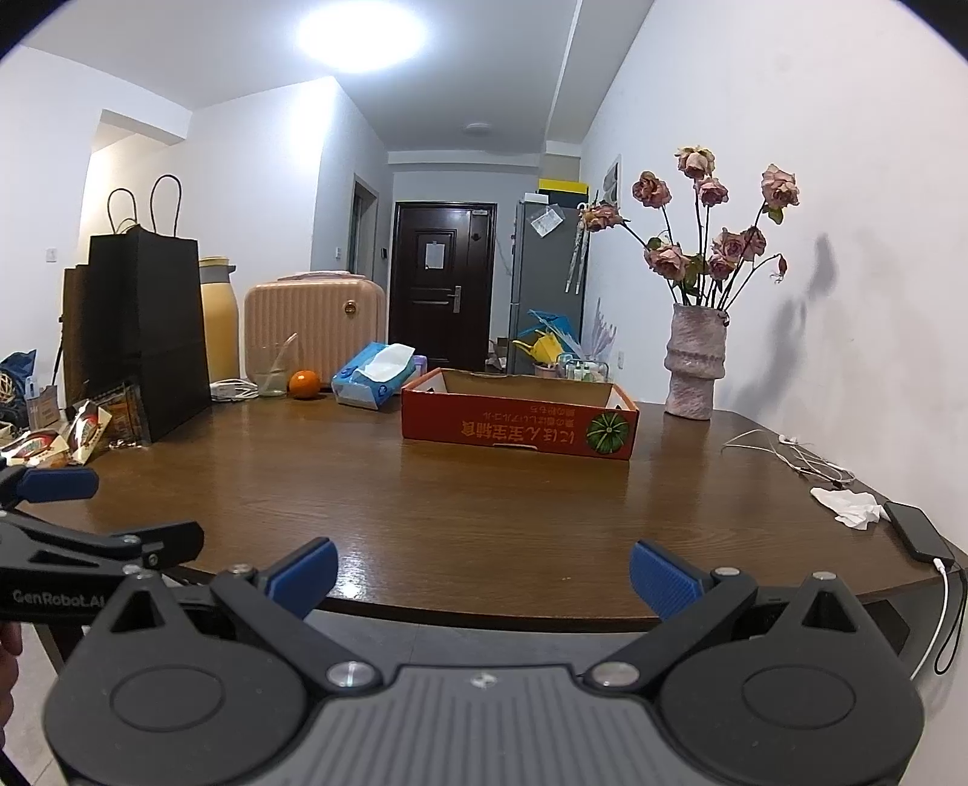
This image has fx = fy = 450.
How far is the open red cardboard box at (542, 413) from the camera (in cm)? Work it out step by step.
True span ≈ 32.3 cm
Edge pixels: (401, 399), (638, 424)
Span in pixels = √((638 − 401)² + (424 − 399)²) = 238 px
Distance from the camera = focal length × true span ÷ span in pixels = 450 × 32.3 ÷ 238 = 61.1 cm
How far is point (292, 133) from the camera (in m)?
2.516
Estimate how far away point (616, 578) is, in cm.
32.8
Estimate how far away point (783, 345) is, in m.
0.813
